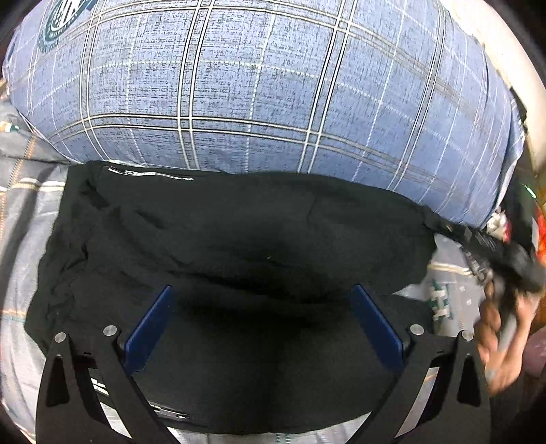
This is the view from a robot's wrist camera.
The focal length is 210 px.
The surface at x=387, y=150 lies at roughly 29.4cm from the camera.
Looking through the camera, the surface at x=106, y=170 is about 24.8cm away.
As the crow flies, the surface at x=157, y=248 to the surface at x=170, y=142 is 15.0cm.
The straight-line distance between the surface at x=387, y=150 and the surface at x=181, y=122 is 32.3cm.
